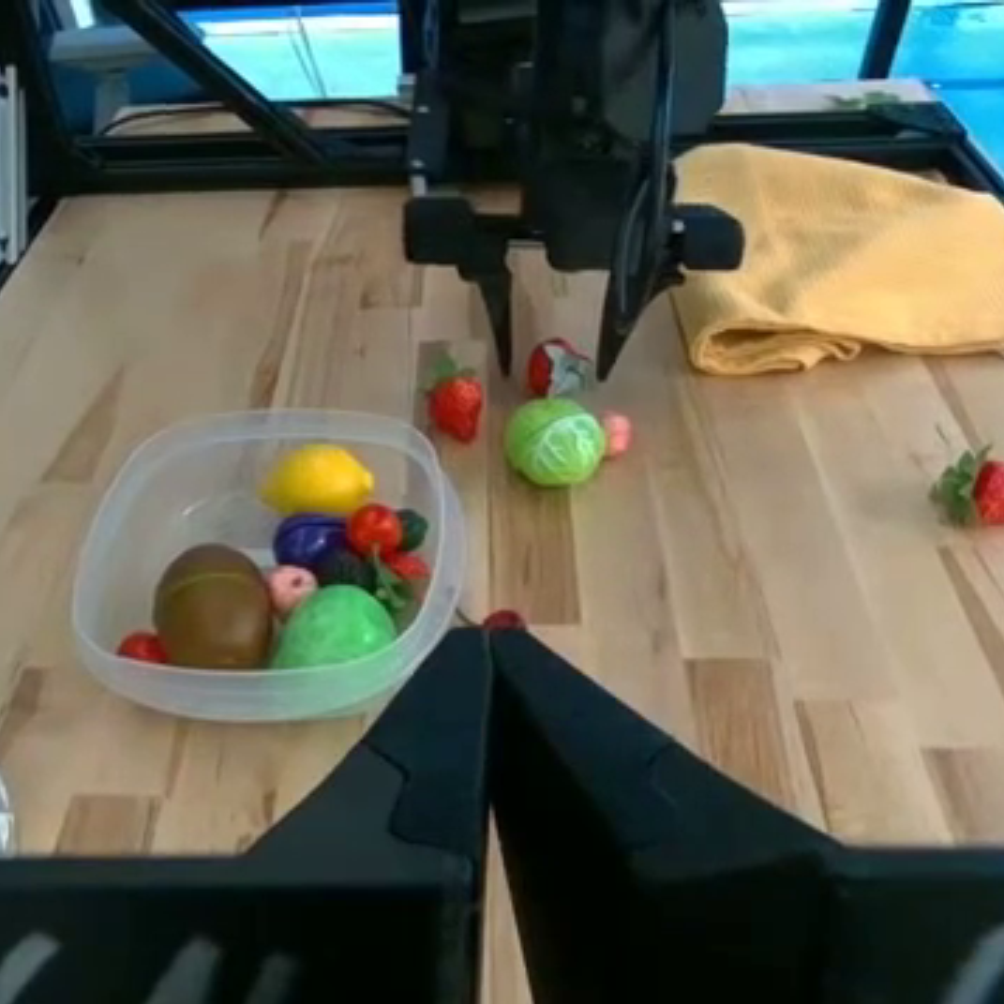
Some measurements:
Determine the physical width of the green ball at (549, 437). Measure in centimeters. The green ball at (549, 437): about 4.9 centimeters.
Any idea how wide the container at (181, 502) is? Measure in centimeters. 17.8 centimeters or so.
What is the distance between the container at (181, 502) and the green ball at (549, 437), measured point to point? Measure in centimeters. approx 20.1 centimeters
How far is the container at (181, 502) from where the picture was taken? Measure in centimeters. Its depth is about 49.6 centimeters.
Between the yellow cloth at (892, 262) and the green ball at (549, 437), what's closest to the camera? Going with the green ball.
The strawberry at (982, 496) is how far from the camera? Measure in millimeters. The strawberry at (982, 496) sits about 442 millimeters away.
